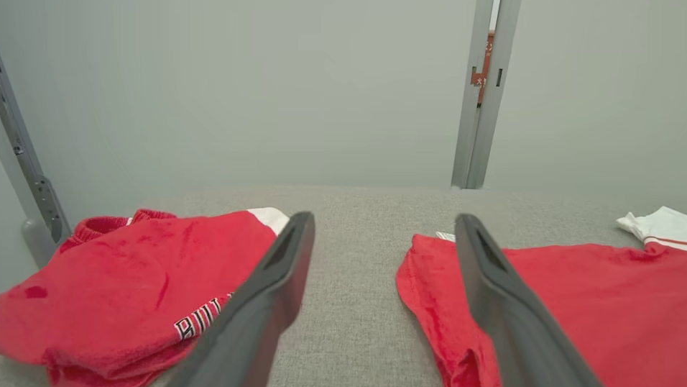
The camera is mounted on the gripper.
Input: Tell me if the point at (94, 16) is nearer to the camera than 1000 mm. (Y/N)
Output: Y.
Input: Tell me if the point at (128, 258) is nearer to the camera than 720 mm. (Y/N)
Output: Y.
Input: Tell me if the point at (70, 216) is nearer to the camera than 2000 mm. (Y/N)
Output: Y.
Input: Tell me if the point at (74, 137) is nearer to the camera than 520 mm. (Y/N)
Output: N.
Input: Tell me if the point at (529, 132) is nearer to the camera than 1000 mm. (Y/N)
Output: Y.
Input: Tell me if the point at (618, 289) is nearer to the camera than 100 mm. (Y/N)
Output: N.
